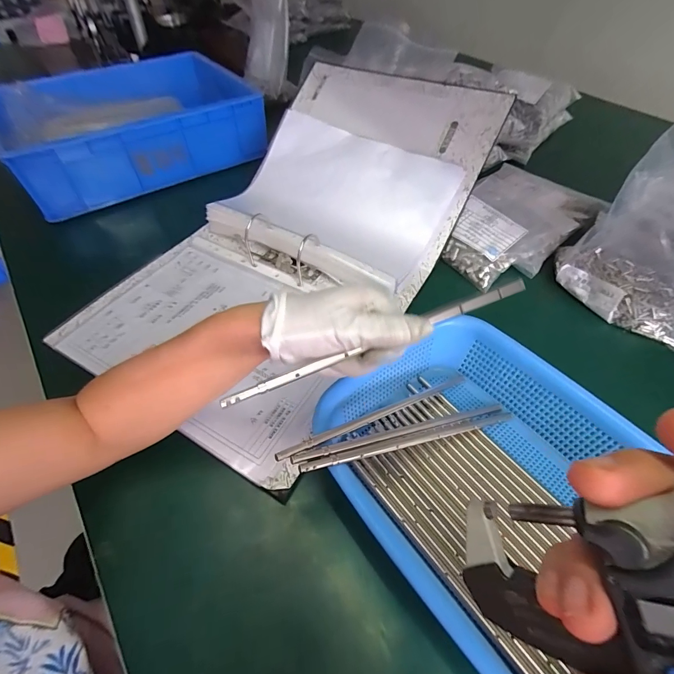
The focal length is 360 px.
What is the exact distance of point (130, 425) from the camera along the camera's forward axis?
0.908 feet

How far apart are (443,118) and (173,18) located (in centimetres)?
93.8

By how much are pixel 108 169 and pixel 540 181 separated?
2.153 ft

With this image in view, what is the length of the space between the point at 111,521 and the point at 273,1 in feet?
2.903

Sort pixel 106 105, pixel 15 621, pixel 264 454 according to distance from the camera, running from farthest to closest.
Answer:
pixel 106 105 > pixel 264 454 > pixel 15 621

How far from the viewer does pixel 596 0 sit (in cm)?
134.1

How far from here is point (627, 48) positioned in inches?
53.05

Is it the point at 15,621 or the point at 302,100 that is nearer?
the point at 15,621

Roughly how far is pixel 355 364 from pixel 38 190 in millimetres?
543

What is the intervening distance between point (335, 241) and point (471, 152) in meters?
0.234

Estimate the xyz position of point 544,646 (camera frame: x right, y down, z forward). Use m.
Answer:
(0.071, 0.106, 0.122)

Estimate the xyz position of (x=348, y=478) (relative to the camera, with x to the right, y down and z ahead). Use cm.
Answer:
(0.9, 10.5, 26.4)

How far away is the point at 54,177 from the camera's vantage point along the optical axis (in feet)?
1.620

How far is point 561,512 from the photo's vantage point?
4.62 inches

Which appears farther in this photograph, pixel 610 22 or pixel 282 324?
pixel 610 22

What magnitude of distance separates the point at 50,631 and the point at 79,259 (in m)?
0.574

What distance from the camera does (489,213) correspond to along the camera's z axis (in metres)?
0.500

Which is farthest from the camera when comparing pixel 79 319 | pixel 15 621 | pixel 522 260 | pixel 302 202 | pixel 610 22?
pixel 610 22

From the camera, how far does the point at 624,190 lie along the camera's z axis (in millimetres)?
367

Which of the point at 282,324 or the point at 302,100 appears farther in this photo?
the point at 302,100

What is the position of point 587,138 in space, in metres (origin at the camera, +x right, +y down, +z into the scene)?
(0.525, -0.416, 0.745)

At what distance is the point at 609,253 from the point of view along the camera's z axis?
0.469 meters

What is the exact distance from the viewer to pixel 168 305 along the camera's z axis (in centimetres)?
44.1
